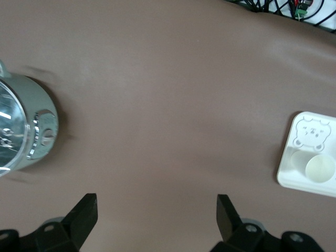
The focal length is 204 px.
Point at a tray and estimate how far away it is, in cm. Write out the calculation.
Location: (288, 169)
Opposite edges: (305, 191), (320, 115)
Span in pixels = √((320 - 305)² + (191 - 115)²) = 77 px
Actual span ≈ 22.5 cm
Depth = focal length × actual span / span in pixels = 204 × 22.5 / 77 = 59.6 cm
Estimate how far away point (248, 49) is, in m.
0.542
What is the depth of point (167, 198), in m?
0.593
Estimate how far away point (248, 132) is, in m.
0.572
